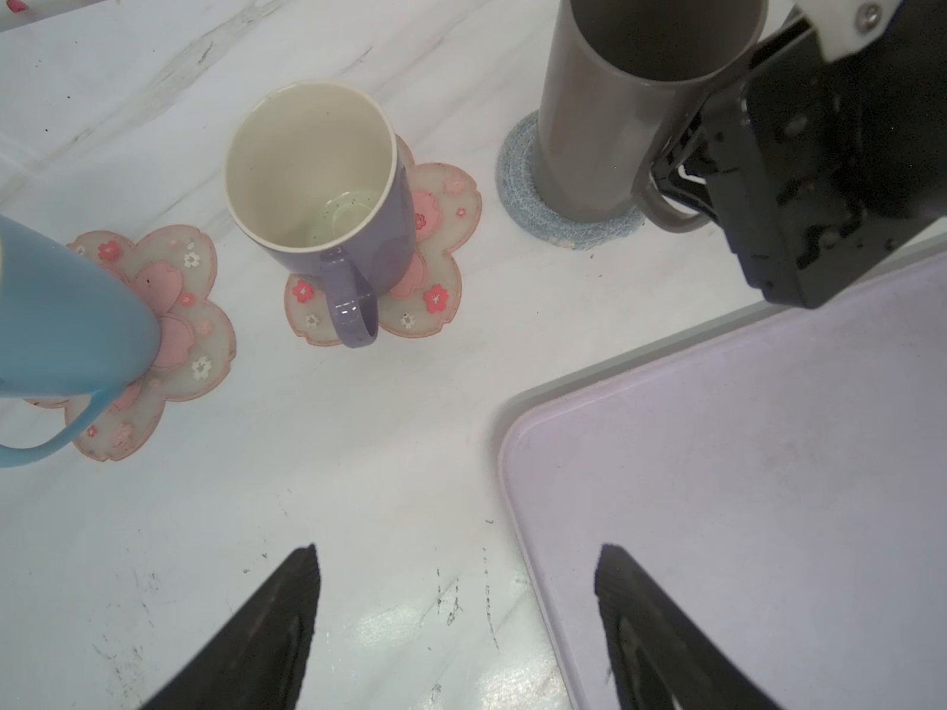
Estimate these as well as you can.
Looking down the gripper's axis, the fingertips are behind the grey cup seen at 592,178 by 170 millimetres.
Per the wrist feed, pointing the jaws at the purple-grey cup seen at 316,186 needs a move up.
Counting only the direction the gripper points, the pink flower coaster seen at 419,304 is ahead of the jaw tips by 187 millimetres.
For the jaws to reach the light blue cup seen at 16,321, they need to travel 195 millimetres to the left, 17 millimetres up and 99 millimetres forward.
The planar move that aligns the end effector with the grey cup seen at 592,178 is 73 millimetres to the right and 66 millimetres up.
